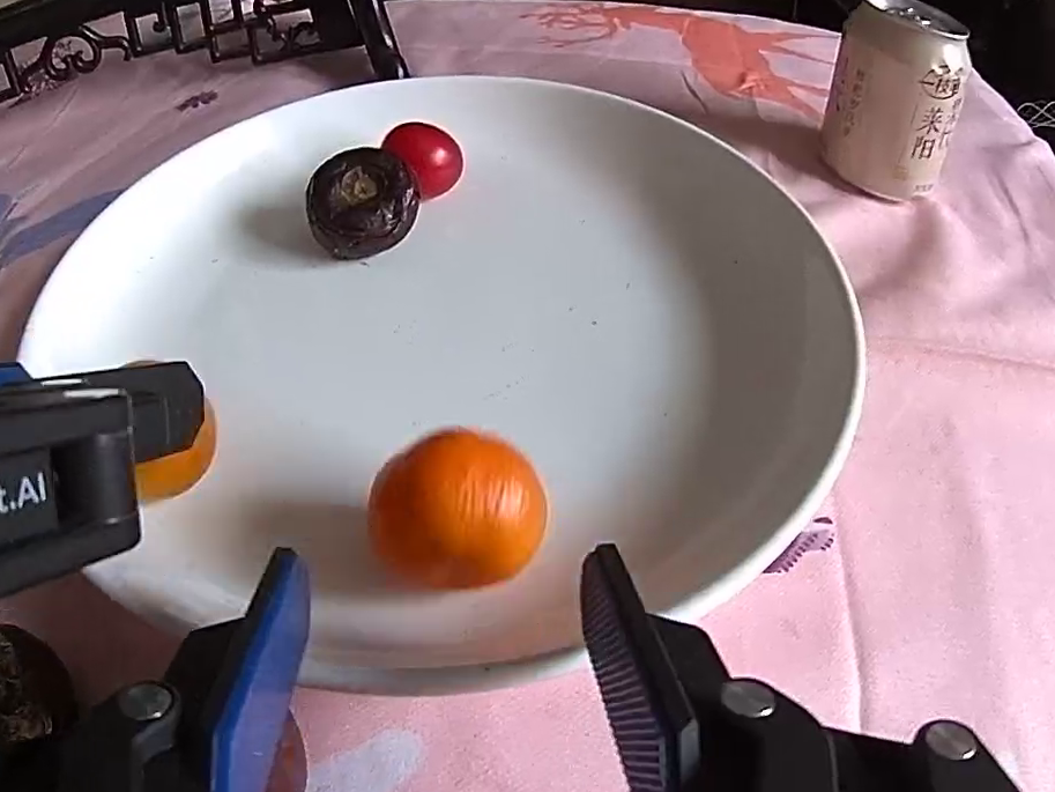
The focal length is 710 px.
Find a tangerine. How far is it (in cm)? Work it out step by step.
Position in the image: (457, 509)
Endpoints: (369, 508), (548, 508)
Apparent span = 548 - 369 = 179 px
True span ≈ 3.7 cm
Distance = focal length · true span / apparent span = 710 · 3.7 / 179 = 14.7 cm
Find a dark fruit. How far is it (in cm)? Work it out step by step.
Position in the image: (359, 195)
Endpoints: (308, 221), (417, 182)
Apparent span = √((417 - 308)² + (221 - 182)²) = 116 px
True span ≈ 4.0 cm
Distance = focal length · true span / apparent span = 710 · 4.0 / 116 = 24.5 cm
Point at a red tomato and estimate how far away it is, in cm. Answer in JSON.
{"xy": [431, 154], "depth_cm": 25.4}
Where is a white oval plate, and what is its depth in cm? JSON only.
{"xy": [617, 301], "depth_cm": 23.1}
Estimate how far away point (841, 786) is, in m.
0.07
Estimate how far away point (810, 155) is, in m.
0.31
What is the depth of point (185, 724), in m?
0.07
